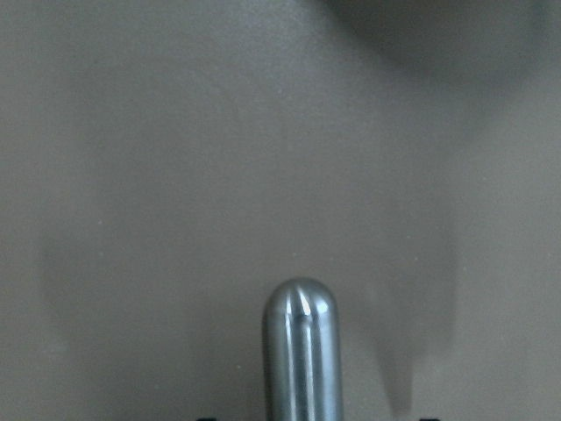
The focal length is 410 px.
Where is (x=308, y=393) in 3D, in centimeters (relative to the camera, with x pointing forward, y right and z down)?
(13.7, 0.9, 6.2)

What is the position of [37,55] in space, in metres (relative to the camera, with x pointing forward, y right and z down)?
(0.138, -0.084, -0.053)

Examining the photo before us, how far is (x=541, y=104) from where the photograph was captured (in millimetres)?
152

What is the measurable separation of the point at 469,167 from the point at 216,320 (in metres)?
0.11

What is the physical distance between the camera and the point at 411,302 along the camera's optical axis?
155 mm

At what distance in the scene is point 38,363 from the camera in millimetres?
147

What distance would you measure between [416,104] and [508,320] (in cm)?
9.1

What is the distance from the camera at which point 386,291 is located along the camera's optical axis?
0.15 m

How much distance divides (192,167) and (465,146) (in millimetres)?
101

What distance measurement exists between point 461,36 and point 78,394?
0.632ft

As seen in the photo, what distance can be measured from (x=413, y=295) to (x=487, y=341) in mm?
36

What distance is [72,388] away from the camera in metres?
0.15

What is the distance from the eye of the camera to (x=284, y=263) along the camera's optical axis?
0.15m

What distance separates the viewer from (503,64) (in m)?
0.15

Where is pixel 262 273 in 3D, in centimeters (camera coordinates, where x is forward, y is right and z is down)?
(15.0, -0.7, 2.4)

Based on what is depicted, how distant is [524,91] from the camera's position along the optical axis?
0.15 meters

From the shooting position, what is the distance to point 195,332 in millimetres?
150

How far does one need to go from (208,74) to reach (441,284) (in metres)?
0.12
